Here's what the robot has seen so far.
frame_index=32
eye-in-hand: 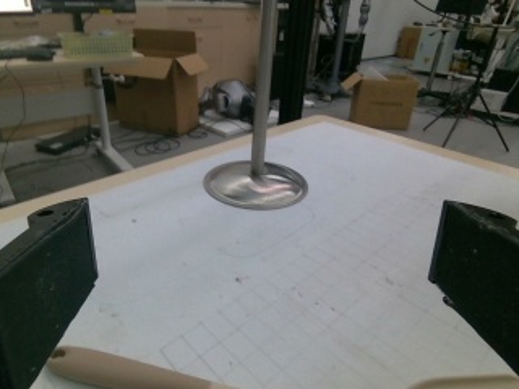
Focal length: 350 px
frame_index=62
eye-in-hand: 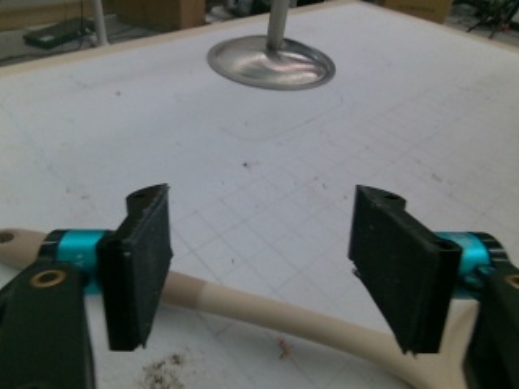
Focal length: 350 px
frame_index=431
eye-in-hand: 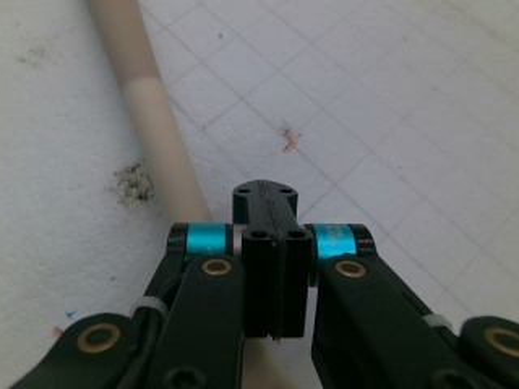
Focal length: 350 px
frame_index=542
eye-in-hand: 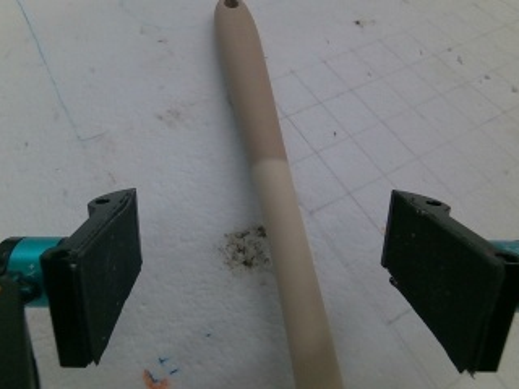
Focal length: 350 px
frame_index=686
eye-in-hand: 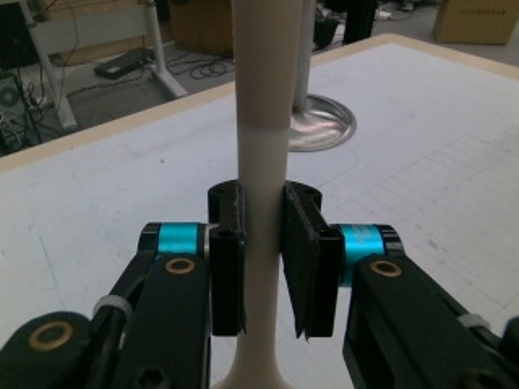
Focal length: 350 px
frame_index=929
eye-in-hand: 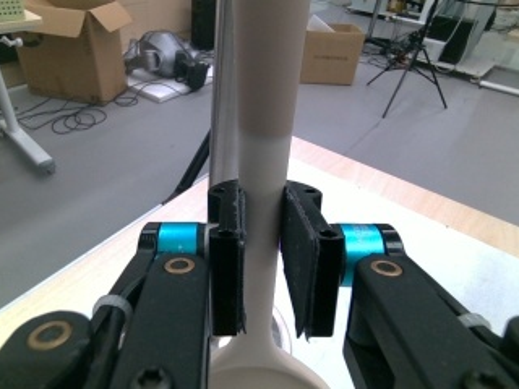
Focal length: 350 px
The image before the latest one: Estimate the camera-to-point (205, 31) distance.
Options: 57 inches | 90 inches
90 inches

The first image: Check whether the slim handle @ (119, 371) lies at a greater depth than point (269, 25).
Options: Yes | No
No

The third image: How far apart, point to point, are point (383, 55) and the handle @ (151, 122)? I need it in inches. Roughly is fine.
4 inches

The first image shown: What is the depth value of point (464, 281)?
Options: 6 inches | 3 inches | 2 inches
3 inches

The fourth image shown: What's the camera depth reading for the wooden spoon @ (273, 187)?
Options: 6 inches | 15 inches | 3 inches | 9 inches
6 inches

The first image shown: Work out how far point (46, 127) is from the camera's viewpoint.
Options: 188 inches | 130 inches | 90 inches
90 inches

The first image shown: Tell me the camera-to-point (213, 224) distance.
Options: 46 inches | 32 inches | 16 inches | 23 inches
16 inches

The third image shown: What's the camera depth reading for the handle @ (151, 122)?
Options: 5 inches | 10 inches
5 inches

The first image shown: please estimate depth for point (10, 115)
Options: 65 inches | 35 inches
65 inches

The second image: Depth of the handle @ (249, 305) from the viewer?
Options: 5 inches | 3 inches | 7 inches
7 inches

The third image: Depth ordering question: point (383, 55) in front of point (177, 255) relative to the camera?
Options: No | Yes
No

